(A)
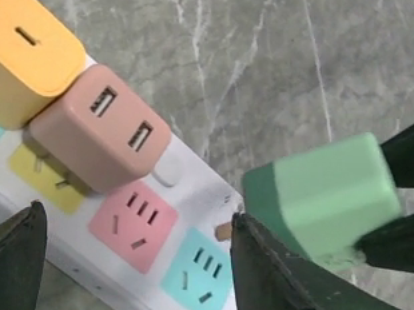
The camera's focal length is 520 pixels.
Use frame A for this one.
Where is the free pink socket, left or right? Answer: left
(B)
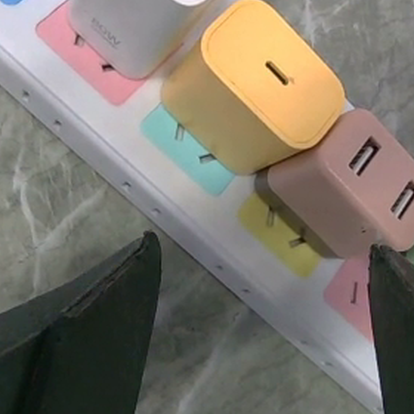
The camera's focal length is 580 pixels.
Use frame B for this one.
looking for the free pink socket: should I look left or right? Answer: left
